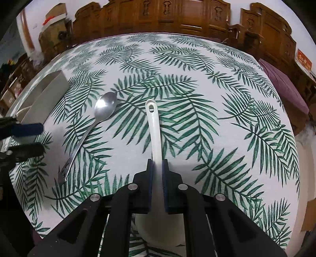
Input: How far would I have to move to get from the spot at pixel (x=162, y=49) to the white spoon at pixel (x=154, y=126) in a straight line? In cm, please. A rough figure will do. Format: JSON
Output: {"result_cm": 31}
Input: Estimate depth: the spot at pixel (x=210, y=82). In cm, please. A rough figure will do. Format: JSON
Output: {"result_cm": 22}
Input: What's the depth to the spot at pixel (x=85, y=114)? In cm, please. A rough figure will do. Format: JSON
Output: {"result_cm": 18}
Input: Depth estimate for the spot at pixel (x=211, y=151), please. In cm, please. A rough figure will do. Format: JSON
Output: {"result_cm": 14}
